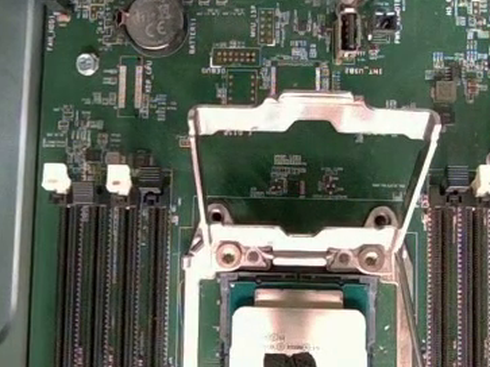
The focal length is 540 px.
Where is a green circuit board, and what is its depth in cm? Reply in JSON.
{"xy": [265, 22], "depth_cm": 18.6}
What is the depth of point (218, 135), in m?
0.184
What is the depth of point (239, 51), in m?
0.186
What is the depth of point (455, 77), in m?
0.182
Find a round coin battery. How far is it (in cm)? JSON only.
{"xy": [154, 19], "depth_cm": 18.2}
